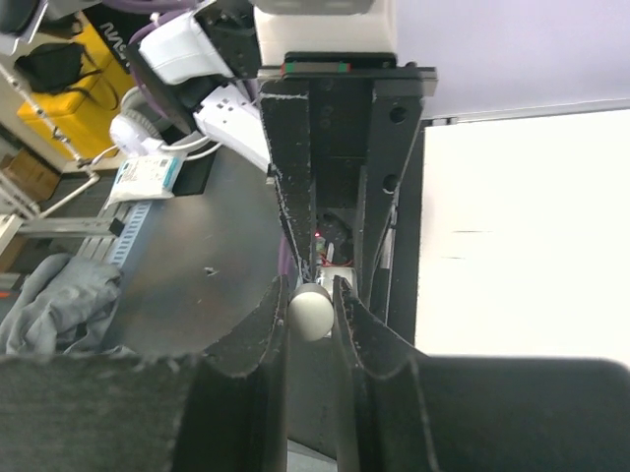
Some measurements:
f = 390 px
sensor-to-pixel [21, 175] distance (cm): 222.7
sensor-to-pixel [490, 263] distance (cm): 48.6
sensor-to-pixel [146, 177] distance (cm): 68.6
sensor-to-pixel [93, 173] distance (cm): 225.8
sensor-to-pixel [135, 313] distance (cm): 60.2
